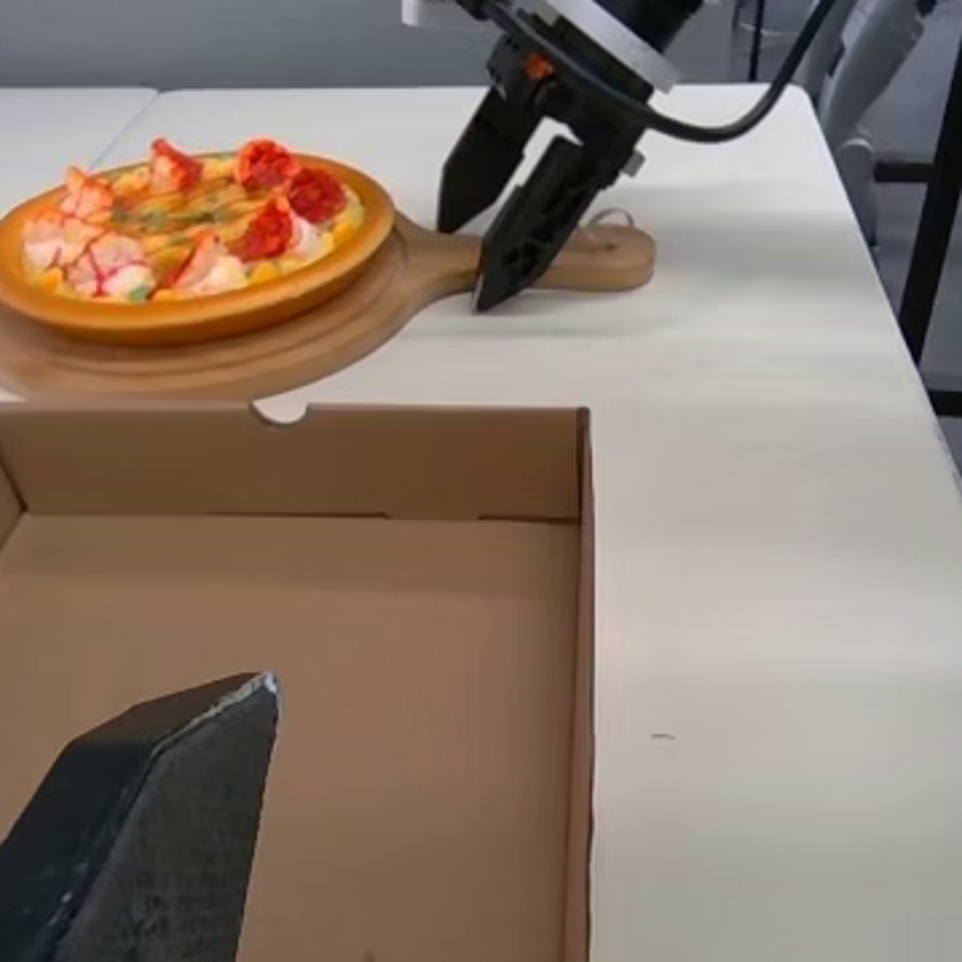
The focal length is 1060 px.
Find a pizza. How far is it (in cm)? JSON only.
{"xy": [175, 229], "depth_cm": 45.9}
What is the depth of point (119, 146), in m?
0.610
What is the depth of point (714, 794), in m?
0.277
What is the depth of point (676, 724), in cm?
29.3
